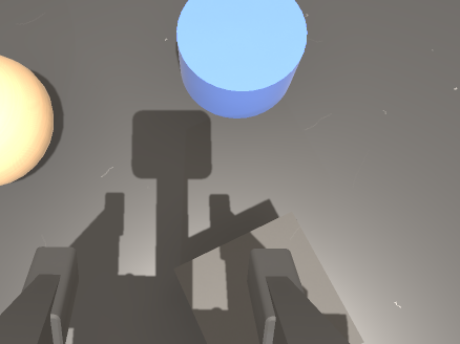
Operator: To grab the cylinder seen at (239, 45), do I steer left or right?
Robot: right
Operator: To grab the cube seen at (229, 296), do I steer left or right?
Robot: right
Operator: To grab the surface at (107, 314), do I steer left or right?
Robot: left
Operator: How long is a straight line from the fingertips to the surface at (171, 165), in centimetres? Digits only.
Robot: 14.8
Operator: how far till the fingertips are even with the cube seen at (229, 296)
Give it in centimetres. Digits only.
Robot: 5.3
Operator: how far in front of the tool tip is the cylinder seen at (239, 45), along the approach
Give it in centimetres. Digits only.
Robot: 14.0
